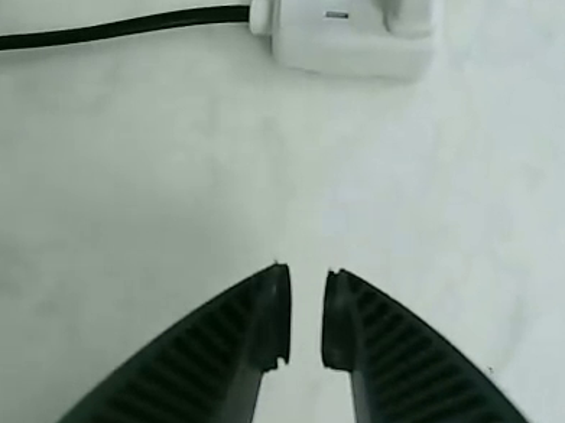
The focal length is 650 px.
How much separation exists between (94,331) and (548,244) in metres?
0.13

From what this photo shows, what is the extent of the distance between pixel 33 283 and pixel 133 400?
96mm

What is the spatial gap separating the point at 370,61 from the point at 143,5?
2.93 inches

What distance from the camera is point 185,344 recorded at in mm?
110

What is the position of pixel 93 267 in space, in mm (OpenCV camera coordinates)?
(-51, 15, 183)

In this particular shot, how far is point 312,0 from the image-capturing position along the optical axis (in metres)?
0.19

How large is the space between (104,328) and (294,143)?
0.242 feet

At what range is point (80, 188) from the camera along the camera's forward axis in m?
0.19

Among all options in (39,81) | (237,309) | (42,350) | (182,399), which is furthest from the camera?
(39,81)

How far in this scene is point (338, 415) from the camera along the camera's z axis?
17.1cm

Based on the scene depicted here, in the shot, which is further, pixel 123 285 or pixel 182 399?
pixel 123 285

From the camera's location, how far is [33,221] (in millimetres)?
186

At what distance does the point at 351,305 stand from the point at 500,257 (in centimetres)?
8.1

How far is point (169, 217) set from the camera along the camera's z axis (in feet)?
0.61

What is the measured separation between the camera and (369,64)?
0.619 ft

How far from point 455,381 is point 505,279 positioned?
9.3cm

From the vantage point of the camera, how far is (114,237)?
0.18 m

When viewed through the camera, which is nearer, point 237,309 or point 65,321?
point 237,309

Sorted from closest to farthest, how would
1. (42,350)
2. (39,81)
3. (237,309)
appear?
(237,309) → (42,350) → (39,81)

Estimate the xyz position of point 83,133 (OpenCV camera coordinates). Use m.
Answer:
(-0.057, -0.023, 0.194)

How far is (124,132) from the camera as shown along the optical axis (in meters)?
0.19

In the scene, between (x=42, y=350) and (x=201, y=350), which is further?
(x=42, y=350)

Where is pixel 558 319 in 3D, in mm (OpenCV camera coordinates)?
(78, 31, 180)
